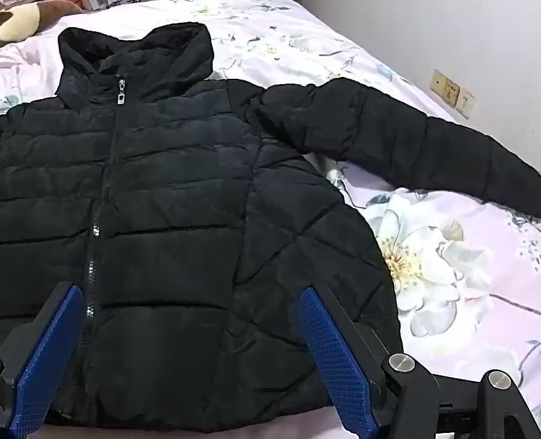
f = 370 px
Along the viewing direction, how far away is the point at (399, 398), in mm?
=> Maybe 74 millimetres.
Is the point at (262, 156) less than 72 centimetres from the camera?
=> yes
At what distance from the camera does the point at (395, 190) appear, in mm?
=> It's roughly 436 millimetres from the lens.
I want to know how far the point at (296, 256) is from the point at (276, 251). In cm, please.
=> Looks like 1.9 centimetres.
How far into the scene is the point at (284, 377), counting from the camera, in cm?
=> Around 23.6 centimetres.
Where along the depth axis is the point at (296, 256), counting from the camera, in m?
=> 0.318 metres.
